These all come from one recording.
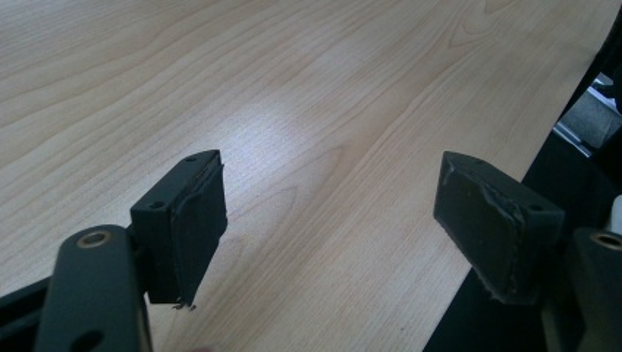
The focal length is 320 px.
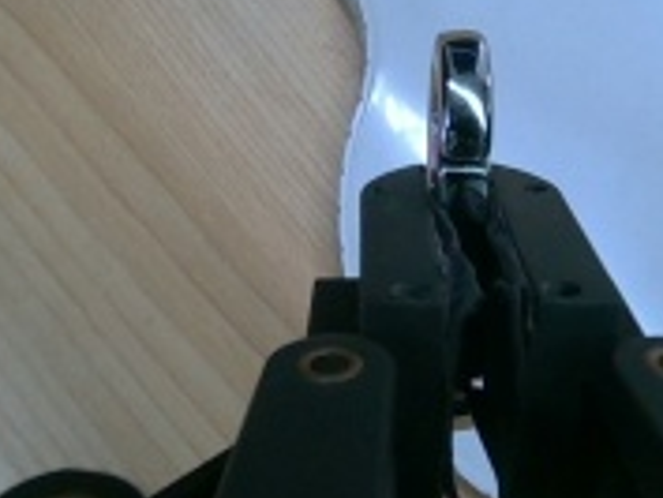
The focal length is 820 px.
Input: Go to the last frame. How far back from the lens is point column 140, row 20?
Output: Roughly 23.5 centimeters.
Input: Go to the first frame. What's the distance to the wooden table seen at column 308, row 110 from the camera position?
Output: Around 19.6 centimeters.
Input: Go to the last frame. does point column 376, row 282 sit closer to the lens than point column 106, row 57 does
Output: Yes
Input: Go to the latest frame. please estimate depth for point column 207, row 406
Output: It's roughly 21.6 centimeters from the lens.
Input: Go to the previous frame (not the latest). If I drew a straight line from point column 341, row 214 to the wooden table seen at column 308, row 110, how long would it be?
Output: 6.8 centimeters
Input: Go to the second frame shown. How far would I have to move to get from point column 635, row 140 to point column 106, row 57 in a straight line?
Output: Around 14.9 centimeters, point to point.
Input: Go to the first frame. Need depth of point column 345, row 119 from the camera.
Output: Point column 345, row 119 sits about 20.0 centimeters away.
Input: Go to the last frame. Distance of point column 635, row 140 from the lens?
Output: Maybe 20.9 centimeters.
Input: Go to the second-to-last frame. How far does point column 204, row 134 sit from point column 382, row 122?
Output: About 11.0 centimeters, straight-line.
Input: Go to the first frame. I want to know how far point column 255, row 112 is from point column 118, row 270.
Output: That's roughly 13.7 centimeters.
